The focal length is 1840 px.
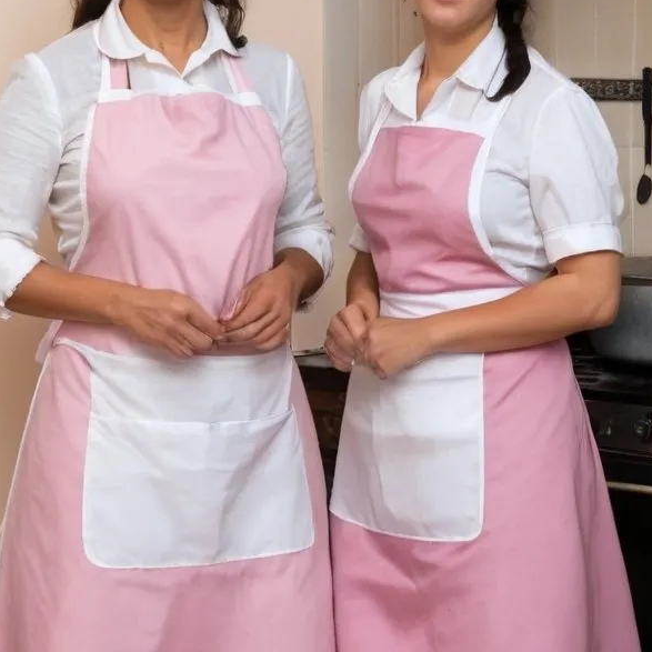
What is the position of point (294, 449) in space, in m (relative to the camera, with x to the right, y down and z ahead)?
(-0.04, 0.16, 2.40)

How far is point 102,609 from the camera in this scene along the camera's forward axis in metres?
2.25

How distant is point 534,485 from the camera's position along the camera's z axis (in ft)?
7.38

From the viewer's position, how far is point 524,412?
89.3 inches

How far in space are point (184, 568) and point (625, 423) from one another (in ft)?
2.45

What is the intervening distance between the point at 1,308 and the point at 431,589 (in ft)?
2.10

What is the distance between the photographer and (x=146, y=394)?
2.30 meters

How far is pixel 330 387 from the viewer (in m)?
3.03

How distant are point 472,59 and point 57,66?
521mm

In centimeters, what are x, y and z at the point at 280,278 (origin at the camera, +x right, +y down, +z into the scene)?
(-6, -6, 235)

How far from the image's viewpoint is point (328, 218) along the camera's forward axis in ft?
10.9

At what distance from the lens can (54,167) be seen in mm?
2293

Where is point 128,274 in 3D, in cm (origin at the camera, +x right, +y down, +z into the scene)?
(-25, -6, 230)

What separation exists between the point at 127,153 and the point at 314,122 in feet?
3.61

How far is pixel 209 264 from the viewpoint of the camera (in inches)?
91.0

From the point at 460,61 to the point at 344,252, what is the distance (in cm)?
108

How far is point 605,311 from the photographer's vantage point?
7.33ft

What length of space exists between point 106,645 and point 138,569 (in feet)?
0.33
